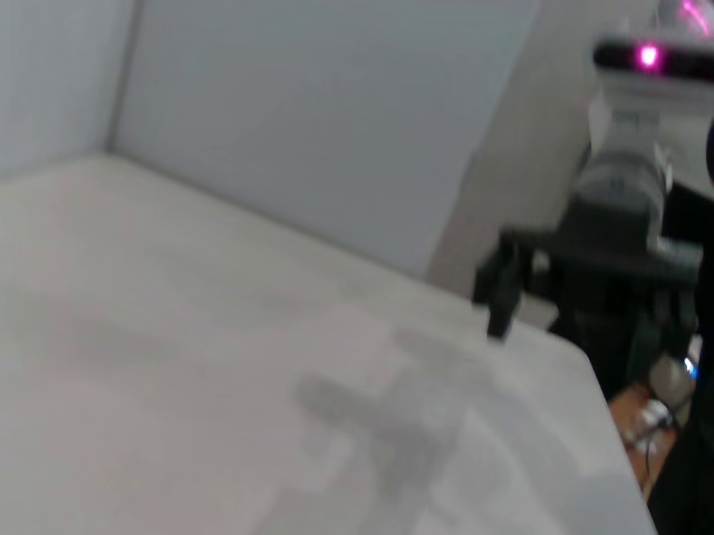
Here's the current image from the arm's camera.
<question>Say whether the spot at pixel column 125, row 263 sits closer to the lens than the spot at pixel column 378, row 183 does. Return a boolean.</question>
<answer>True</answer>
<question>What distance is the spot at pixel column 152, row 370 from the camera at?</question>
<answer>16.8 in or so.</answer>
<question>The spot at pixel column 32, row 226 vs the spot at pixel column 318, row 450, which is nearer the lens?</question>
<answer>The spot at pixel column 318, row 450 is the nearer one.</answer>
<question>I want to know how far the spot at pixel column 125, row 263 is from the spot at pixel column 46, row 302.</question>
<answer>Roughly 3.7 in in a straight line.</answer>
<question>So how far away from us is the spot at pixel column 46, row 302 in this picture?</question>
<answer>Depth: 17.8 in.</answer>
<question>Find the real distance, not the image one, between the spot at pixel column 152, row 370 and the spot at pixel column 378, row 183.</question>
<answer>Around 15.0 in.</answer>
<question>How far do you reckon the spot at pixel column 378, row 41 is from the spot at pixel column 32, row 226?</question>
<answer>Estimated: 14.3 in.</answer>
